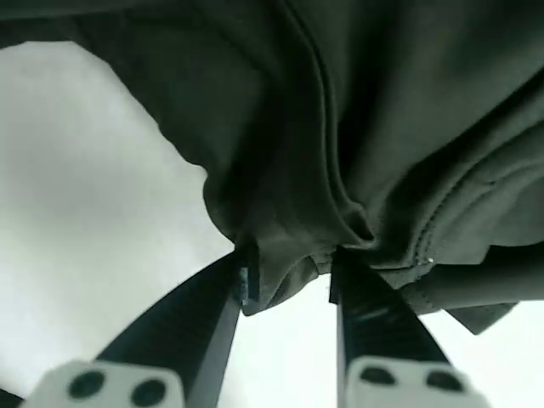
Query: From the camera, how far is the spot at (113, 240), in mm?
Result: 159 millimeters
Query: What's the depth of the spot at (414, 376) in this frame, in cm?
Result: 7.3 centimeters
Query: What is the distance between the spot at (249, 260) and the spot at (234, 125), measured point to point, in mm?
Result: 45 millimeters
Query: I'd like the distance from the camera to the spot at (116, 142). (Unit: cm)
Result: 13.7 centimeters
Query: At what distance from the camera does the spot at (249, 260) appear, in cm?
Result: 12.7 centimeters
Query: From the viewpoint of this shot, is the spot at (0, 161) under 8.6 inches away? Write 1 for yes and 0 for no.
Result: 1
